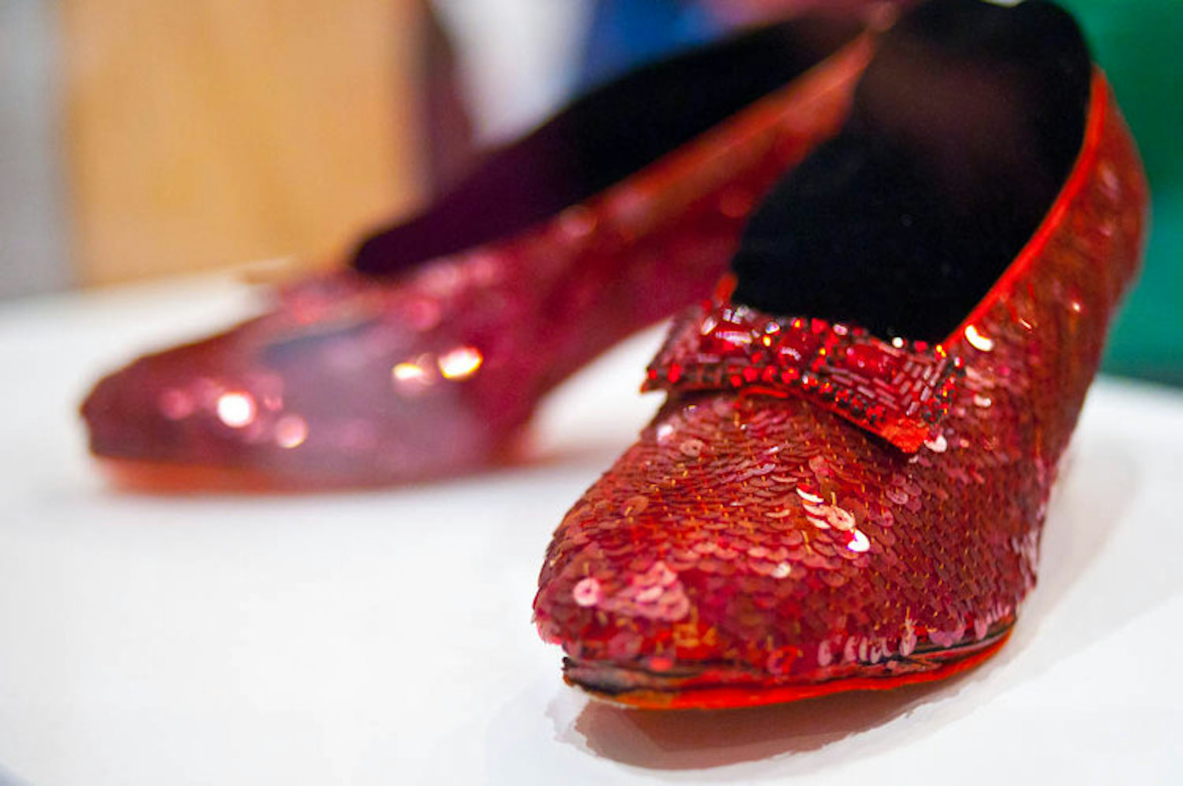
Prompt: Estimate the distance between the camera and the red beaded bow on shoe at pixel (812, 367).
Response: 30.1 centimetres.

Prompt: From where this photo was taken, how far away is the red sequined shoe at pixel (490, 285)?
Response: 45.1 centimetres.

